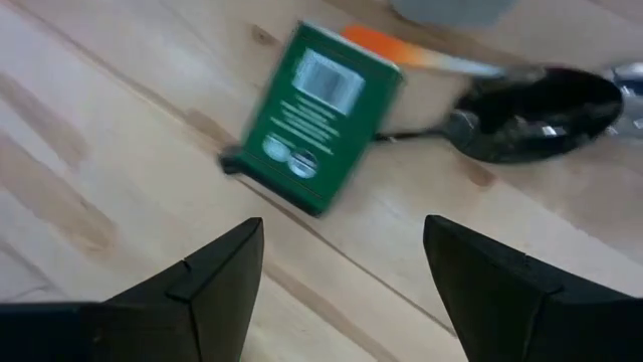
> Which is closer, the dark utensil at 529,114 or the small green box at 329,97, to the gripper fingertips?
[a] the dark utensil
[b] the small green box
b
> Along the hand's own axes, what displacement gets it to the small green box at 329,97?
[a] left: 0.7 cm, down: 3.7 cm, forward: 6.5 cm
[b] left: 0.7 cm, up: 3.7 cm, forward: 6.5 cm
b
